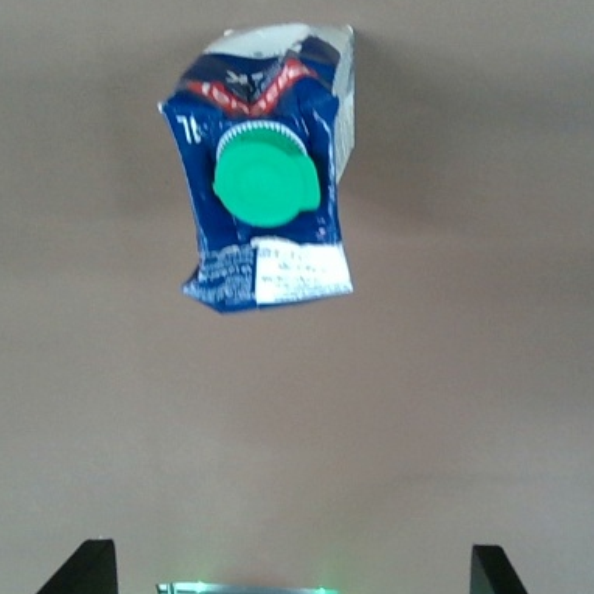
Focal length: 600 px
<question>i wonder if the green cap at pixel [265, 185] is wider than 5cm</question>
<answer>no</answer>
